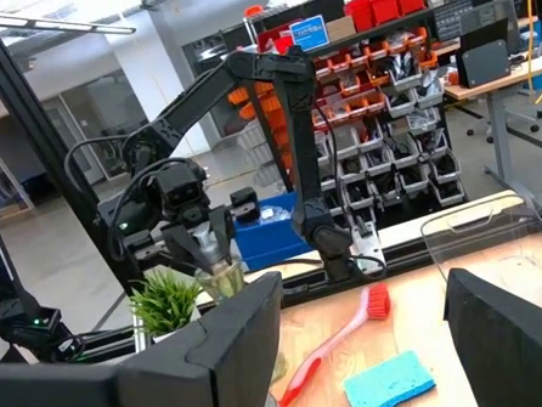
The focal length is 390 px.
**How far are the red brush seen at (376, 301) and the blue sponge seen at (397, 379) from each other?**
roughly 15.5 centimetres

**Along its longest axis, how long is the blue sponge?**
Best guess, 10.2 centimetres.

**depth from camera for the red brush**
Around 62.7 centimetres.

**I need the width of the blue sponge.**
My estimate is 5.6 centimetres.

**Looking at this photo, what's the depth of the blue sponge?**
It's roughly 48.8 centimetres from the lens.

